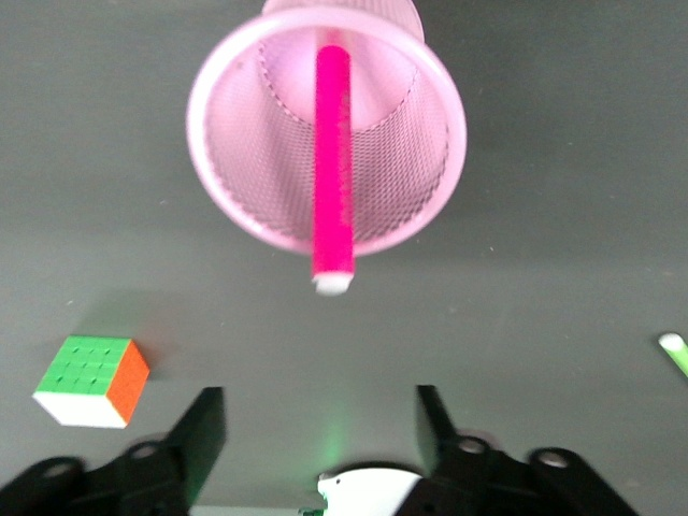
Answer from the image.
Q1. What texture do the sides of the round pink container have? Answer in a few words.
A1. a fine mesh

Q2. Given the surface at [53, 305] and the spot at [248, 173], return the one closer to the camera.
A2. The spot at [248, 173].

Q3. How far is the surface at [581, 332] away from the spot at [248, 173]?
A3. 0.322 metres.

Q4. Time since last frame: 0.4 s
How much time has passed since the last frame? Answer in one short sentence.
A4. 0.4 s has passed since the last frame.

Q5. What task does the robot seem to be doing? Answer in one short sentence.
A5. It seems to be putting markers into a holder or taking them out.

Q6. The marker at [331, 161] is how far from the camera?
A6. 0.153 metres.

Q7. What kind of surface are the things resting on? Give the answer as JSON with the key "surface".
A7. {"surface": "plain dark grey flat surface"}

